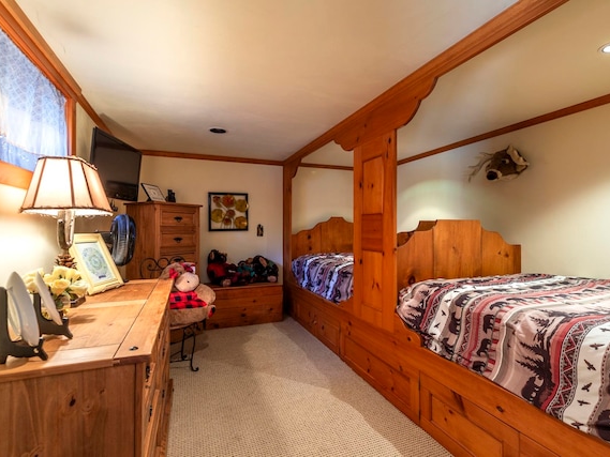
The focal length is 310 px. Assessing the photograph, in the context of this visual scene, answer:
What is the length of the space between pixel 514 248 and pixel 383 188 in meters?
1.65

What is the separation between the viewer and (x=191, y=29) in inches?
58.7

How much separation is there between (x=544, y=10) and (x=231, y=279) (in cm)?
359

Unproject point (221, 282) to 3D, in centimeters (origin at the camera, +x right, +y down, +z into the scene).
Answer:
(-106, 68, 386)

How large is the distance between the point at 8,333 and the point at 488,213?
3.76 metres

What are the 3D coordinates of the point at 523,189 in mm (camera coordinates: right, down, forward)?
(2128, -375, 2989)

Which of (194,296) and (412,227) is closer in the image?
(194,296)

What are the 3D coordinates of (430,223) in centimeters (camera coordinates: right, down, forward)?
(112, -5, 275)

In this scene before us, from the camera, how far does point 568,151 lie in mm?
2632

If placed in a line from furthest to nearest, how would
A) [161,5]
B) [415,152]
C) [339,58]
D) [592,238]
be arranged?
1. [415,152]
2. [592,238]
3. [339,58]
4. [161,5]

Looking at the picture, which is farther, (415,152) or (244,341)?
(415,152)

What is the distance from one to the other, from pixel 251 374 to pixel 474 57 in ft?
9.03

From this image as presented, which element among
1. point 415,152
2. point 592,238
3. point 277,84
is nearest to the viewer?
point 277,84

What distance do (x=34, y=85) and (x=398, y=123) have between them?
2.11 metres

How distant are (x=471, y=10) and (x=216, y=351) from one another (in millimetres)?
3228

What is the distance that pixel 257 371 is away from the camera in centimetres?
264

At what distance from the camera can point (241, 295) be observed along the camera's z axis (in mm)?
3826

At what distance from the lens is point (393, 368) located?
218 cm

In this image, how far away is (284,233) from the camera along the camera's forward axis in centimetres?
446

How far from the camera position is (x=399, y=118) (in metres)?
2.11

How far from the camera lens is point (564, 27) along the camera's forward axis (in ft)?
5.09

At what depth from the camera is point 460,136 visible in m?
3.37

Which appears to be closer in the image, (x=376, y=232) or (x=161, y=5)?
(x=161, y=5)
